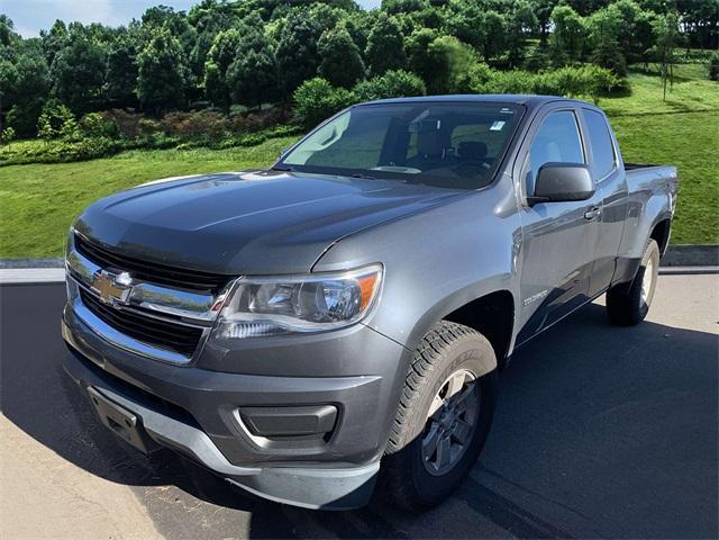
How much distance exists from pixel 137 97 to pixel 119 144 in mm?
9286

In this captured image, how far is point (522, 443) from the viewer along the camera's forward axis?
11.2 feet

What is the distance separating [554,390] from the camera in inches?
163

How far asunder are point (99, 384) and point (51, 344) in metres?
2.79

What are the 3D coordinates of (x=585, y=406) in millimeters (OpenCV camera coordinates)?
(1420, 856, 3900)

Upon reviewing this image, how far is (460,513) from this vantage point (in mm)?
2779

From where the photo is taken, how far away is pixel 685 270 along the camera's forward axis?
7.77 m

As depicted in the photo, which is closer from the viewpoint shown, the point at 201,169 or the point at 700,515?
the point at 700,515

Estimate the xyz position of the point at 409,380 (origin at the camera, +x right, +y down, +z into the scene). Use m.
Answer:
(0.19, 0.43, 2.42)

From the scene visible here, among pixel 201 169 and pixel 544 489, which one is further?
pixel 201 169

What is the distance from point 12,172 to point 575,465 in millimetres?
31231

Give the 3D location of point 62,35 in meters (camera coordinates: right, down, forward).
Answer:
(-26.09, -20.57, 54.59)

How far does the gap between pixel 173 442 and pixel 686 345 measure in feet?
14.0

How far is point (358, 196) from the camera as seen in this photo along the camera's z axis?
289 cm

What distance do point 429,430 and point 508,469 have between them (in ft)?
2.41

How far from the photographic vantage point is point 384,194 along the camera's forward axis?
296 centimetres

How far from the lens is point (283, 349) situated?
7.00ft

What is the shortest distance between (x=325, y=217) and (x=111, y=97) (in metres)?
44.1

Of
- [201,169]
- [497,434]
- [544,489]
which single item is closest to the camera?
[544,489]

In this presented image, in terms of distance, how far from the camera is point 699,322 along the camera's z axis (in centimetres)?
562

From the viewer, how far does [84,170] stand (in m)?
28.0

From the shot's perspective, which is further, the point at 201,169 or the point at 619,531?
the point at 201,169

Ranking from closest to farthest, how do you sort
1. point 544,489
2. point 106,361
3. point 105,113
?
1. point 106,361
2. point 544,489
3. point 105,113
